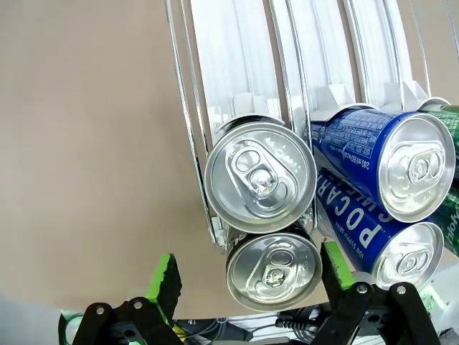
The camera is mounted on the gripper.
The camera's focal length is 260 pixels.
The rack at column 271, row 57 and the silver-topped can at column 260, row 175: which of them is farther from the lens?
the rack
10 centimetres of clearance, enough for the silver-topped can at column 260, row 175?
yes
Calculate the distance from the rack at column 271, row 57 to the silver-topped can at column 260, row 175. [centimetres]
14.3 centimetres
